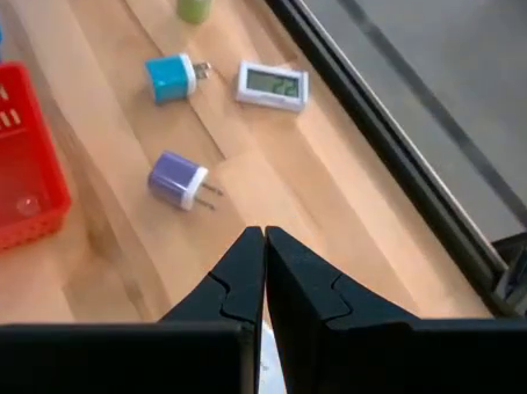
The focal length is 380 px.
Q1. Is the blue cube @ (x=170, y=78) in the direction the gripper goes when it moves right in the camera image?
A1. No.

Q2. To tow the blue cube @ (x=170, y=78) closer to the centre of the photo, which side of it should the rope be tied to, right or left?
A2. Right.

